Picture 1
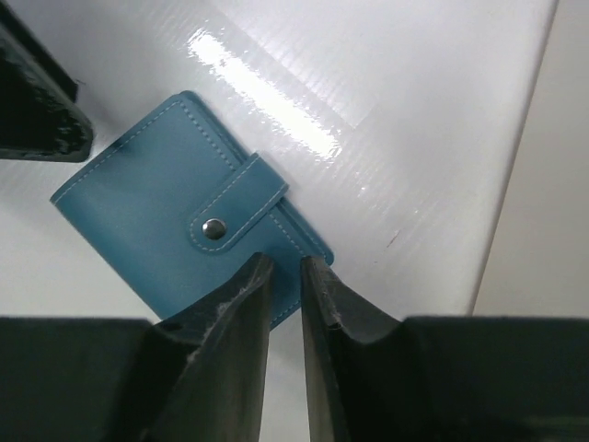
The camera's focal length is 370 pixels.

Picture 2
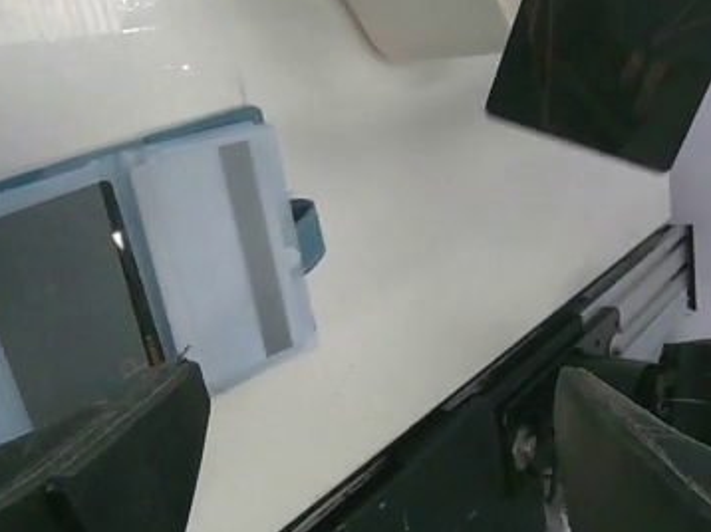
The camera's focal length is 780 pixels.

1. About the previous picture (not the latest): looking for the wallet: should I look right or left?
left
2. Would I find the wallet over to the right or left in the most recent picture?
left
